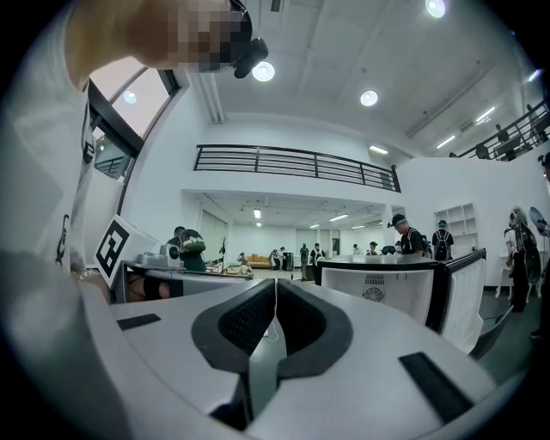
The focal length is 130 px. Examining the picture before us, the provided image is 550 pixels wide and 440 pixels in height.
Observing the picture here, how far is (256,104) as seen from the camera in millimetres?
2862

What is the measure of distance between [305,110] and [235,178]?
2.740 meters

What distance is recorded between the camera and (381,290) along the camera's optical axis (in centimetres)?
44.3

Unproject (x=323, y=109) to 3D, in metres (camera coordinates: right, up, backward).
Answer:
(1.323, 2.989, -2.934)

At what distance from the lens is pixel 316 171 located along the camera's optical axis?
3.179m

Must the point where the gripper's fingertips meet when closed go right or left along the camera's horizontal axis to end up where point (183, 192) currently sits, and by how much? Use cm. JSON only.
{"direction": "left", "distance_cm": 217.5}

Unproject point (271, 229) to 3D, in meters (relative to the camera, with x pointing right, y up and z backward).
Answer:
(-0.238, -0.628, -5.732)

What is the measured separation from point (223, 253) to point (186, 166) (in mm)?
3751

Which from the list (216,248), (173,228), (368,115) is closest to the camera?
(173,228)

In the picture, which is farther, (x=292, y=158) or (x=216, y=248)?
(x=216, y=248)

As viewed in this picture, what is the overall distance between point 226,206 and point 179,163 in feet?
7.408

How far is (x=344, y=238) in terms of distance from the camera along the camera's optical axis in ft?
17.963

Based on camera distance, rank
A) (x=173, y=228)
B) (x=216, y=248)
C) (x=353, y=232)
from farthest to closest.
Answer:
(x=353, y=232), (x=216, y=248), (x=173, y=228)

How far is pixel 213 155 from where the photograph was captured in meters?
2.956

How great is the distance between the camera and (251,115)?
10.413 feet

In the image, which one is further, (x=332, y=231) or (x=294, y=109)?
(x=332, y=231)

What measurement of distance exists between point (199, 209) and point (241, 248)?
2.617 meters

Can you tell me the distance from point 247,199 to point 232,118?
8.278 ft

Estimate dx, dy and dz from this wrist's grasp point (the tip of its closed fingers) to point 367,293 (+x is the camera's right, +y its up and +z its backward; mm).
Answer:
(431, -310, -373)

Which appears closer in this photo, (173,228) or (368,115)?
(173,228)

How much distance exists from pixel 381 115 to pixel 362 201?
289.7 cm

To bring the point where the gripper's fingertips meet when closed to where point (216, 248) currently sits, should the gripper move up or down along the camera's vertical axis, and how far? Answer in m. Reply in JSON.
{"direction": "down", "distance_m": 1.273}

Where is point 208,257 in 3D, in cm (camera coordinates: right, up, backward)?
(-248.5, -152.2, -430.8)

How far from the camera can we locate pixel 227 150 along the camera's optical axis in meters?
3.008

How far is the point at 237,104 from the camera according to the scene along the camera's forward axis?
9.264ft

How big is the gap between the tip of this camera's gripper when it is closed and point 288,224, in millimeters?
5577

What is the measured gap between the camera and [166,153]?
6.011ft
